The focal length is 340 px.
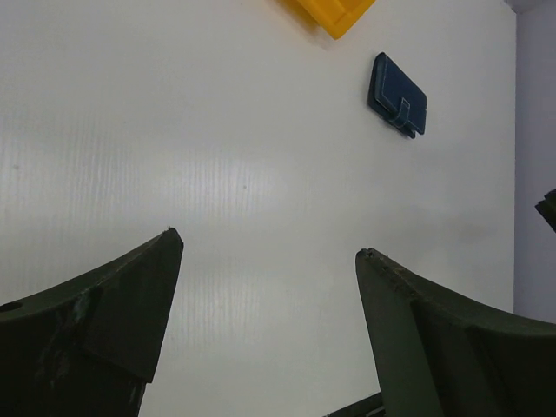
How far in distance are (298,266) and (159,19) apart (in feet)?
0.876

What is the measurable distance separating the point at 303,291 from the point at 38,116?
0.935 feet

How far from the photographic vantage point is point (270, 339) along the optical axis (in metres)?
0.349

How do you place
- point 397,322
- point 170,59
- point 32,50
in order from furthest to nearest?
1. point 170,59
2. point 32,50
3. point 397,322

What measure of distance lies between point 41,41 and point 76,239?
0.463ft

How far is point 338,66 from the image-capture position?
1.347ft

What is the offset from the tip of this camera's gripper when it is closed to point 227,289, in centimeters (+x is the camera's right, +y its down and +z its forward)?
(-4.4, 5.4, 17.1)

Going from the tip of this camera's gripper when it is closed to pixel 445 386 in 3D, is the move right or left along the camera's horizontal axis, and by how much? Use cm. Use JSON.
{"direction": "right", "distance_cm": 4.1}

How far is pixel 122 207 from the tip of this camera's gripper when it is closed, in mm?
167

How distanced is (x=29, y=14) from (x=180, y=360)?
28.5 centimetres

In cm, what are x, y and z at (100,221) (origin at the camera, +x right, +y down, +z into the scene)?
(-13.6, 0.6, 25.6)

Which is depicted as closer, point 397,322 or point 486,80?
point 397,322

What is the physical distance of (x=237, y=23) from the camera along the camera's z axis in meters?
0.329

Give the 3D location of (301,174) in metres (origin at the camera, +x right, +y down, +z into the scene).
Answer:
(0.024, -0.042, 0.375)

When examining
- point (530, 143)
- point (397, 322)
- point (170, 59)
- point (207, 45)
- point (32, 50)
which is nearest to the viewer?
point (397, 322)

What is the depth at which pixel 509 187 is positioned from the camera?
718mm

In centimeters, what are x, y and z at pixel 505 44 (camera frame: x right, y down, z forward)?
(47.5, -35.5, 71.0)

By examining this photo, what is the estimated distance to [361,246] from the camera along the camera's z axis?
433 mm

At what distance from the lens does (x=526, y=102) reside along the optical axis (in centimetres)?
74.1

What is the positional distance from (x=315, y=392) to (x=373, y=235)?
203 millimetres

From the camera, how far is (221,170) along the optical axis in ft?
1.042

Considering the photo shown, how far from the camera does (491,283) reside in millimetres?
661

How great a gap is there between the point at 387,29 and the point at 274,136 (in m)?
0.263

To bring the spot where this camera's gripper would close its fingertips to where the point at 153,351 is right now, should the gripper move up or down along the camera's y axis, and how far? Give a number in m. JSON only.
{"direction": "down", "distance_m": 0.032}

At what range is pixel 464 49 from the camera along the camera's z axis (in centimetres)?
60.3

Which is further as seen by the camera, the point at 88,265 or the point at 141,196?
the point at 141,196

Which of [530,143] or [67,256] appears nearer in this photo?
[67,256]
